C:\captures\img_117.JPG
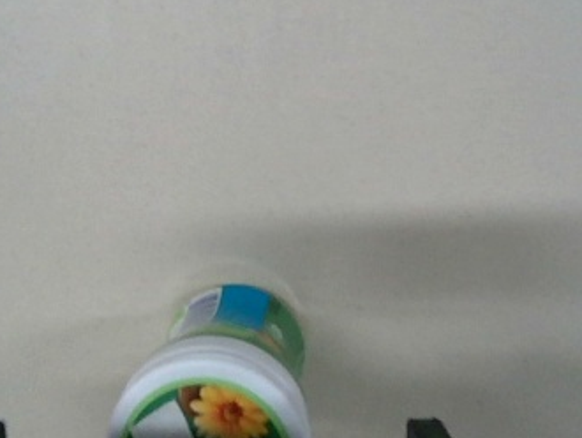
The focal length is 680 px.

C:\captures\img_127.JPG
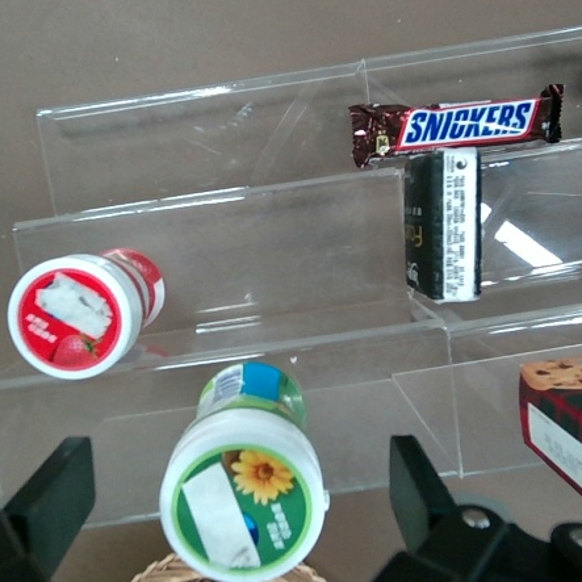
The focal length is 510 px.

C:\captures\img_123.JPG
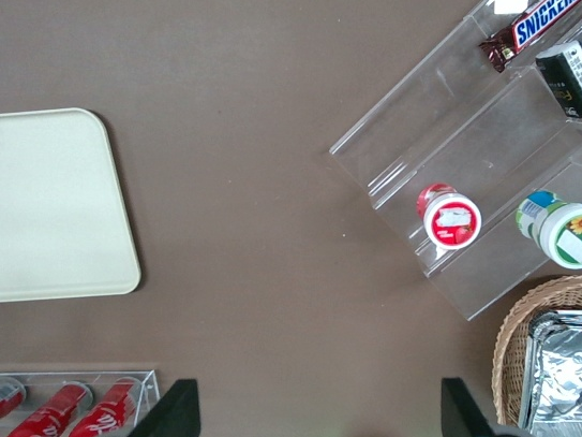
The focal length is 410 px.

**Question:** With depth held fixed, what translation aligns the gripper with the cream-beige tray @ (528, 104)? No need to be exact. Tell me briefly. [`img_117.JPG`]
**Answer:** That's 11 cm right and 7 cm up.

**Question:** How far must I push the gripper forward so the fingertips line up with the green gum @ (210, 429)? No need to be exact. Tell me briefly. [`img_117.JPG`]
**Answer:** Close to 2 cm.

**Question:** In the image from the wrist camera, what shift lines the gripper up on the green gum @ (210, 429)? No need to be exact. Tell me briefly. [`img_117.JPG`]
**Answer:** 0 cm left and 1 cm down in the gripper's frame.

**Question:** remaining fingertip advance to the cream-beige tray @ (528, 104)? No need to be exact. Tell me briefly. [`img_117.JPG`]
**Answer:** 10 cm in the pointing direction.

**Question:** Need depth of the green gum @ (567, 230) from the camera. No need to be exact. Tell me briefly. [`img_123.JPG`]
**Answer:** The depth is 34 cm.

